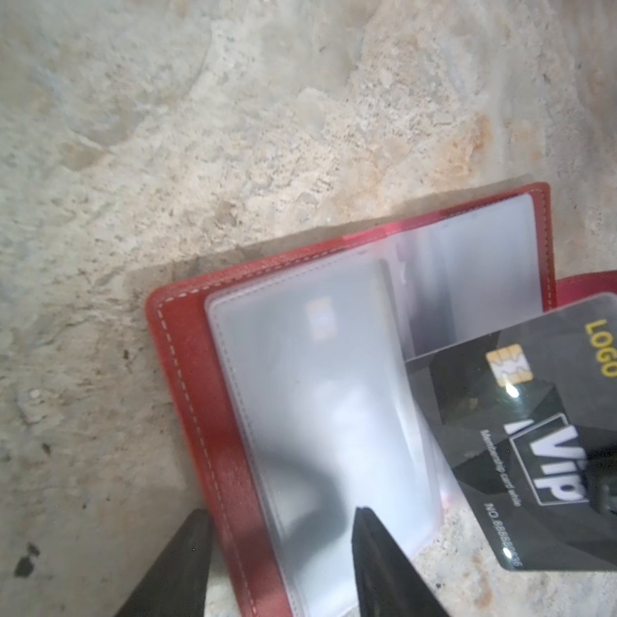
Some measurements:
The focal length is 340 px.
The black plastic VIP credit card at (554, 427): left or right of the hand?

Going by the photo, right.

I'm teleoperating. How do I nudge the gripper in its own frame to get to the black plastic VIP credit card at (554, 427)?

Move 7.8 cm right, 2.1 cm up and 1.3 cm forward.

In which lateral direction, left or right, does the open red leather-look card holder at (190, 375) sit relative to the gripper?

Should be left.

